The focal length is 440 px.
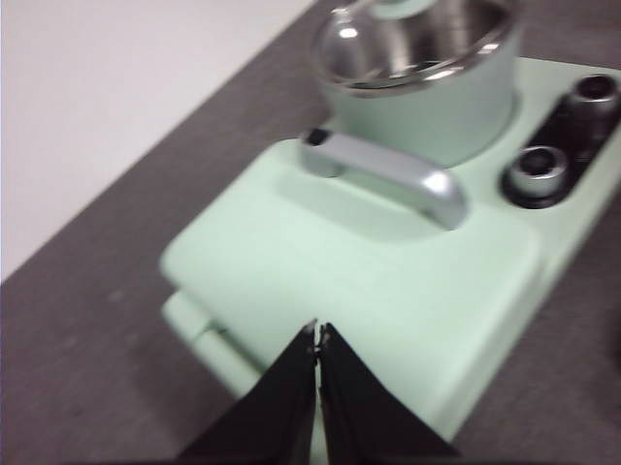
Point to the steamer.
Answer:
(427, 92)

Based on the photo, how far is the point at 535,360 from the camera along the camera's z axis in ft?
1.00

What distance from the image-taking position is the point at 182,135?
66.5cm

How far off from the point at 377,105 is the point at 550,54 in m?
0.28

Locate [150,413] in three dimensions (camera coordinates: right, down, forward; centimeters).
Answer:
(-14.7, 15.9, 39.1)

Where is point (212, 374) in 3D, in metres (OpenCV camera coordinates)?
(-0.094, 0.126, 0.394)

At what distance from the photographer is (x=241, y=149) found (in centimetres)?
58.3

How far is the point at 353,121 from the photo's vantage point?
0.35m

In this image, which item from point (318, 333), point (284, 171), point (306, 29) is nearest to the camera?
point (318, 333)

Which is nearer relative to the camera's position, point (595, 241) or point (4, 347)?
point (595, 241)

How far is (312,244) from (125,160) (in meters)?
0.45

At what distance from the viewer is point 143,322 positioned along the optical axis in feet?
1.52

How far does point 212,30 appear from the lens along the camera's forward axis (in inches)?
26.55

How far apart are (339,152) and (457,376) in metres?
0.17

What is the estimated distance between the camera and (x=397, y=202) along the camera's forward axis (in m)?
0.32

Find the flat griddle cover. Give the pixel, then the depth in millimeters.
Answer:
[369,272], 290 millimeters

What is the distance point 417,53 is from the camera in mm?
401

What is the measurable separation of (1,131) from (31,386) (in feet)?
1.00

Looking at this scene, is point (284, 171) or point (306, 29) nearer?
point (284, 171)
